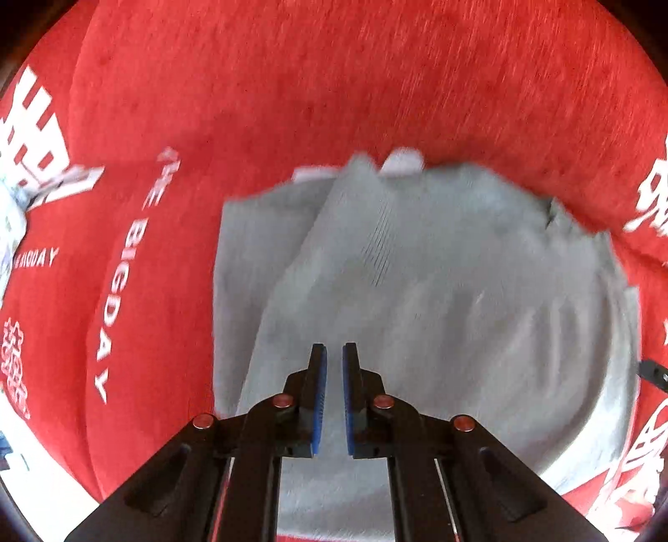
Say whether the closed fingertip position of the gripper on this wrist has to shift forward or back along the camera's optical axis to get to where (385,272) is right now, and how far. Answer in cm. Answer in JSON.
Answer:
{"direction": "forward", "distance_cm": 3.0}

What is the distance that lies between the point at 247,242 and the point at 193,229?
0.07m

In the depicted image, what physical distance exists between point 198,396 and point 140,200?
219 mm

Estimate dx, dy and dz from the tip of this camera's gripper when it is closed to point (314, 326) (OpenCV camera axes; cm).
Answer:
(-1.1, -1.2, 1.5)

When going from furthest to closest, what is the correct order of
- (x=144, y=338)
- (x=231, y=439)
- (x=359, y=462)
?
(x=144, y=338)
(x=359, y=462)
(x=231, y=439)

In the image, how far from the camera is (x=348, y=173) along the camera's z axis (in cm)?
17.1

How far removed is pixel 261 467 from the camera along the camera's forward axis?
48 mm

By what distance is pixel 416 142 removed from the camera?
0.18m

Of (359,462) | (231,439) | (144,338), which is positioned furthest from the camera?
(144,338)

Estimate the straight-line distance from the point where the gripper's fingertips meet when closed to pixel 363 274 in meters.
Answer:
0.05

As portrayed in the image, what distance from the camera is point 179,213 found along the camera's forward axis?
0.683 ft

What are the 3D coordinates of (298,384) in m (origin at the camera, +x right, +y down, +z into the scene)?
(-0.013, 0.034, 0.086)

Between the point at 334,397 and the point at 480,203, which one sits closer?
the point at 334,397

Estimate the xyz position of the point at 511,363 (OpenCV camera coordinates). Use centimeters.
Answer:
(11.8, 5.2, 14.0)

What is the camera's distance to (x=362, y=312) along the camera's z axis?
15.1 centimetres

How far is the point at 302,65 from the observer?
0.414 feet

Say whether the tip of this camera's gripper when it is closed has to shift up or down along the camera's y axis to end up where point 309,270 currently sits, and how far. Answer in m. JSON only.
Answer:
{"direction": "up", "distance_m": 0.044}

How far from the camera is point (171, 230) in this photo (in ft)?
0.67

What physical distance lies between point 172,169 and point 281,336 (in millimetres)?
231

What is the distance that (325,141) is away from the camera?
0.654ft

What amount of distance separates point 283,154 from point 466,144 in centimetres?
16.4

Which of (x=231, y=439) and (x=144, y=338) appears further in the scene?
(x=144, y=338)

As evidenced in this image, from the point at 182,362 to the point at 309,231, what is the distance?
0.13 m

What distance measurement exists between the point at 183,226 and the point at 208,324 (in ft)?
0.32

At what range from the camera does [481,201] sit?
19.2 centimetres

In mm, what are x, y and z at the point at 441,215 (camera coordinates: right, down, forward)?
(80, -53, 181)

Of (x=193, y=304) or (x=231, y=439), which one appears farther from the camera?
(x=193, y=304)
